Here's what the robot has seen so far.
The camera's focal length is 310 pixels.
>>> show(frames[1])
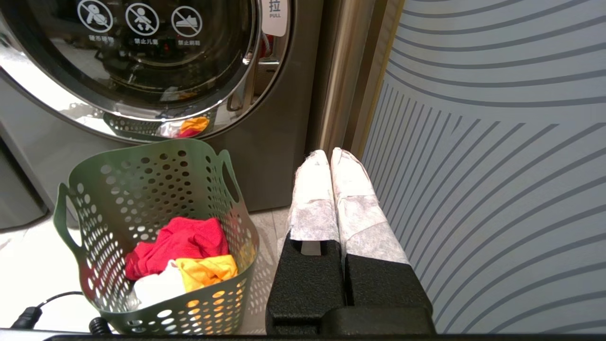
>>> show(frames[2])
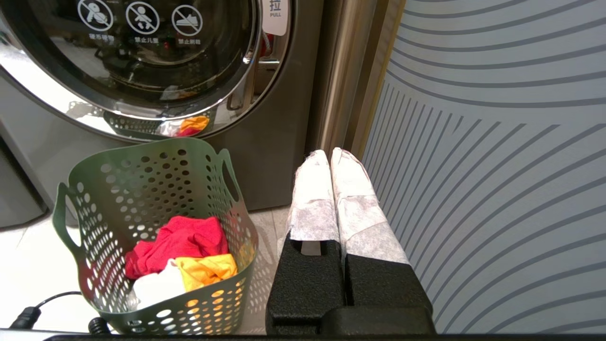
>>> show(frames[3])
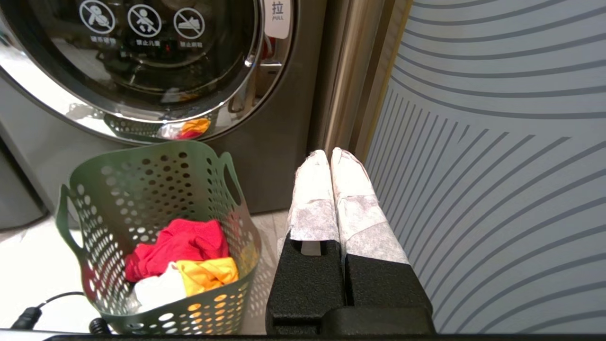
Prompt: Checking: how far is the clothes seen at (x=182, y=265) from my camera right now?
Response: Seen from the camera, the clothes seen at (x=182, y=265) lie at a depth of 62.8 centimeters.

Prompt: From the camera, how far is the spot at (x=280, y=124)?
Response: Seen from the camera, the spot at (x=280, y=124) lies at a depth of 75.1 centimeters.

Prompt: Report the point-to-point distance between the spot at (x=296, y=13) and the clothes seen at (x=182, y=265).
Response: The vector from the spot at (x=296, y=13) to the clothes seen at (x=182, y=265) has a length of 55.7 centimeters.

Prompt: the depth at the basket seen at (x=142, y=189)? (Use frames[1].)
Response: Seen from the camera, the basket seen at (x=142, y=189) lies at a depth of 71.4 centimeters.

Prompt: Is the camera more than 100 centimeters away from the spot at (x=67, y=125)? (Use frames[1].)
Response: No

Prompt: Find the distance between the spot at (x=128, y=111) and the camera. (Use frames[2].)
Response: The camera depth at the spot at (x=128, y=111) is 62.9 centimeters.

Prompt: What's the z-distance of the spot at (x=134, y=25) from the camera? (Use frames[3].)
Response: The estimated depth of the spot at (x=134, y=25) from the camera is 53.8 centimeters.

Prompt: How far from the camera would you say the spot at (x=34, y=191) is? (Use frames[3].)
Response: The distance between the lens and the spot at (x=34, y=191) is 79.6 centimeters.

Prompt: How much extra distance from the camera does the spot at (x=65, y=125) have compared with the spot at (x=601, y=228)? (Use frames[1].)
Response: The spot at (x=65, y=125) is more remote from the camera than the spot at (x=601, y=228) by 33.4 centimeters.

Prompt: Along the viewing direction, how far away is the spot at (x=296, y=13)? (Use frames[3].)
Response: In camera coordinates, the spot at (x=296, y=13) has a depth of 58.7 centimeters.

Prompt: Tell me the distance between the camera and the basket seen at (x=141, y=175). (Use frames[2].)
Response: Looking through the camera, the basket seen at (x=141, y=175) is about 69.7 centimeters away.

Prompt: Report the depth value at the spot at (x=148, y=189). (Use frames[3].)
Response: Measured from the camera, the spot at (x=148, y=189) is 71.9 centimeters away.

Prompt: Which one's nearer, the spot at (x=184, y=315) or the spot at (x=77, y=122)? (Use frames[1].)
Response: The nearer to the camera, of the spot at (x=184, y=315) and the spot at (x=77, y=122), is the spot at (x=184, y=315).

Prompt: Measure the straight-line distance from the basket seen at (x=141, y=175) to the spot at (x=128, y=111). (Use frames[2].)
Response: The segment joining the basket seen at (x=141, y=175) and the spot at (x=128, y=111) has a length of 15.1 centimeters.

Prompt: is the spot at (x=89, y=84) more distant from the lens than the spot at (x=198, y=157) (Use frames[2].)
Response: No

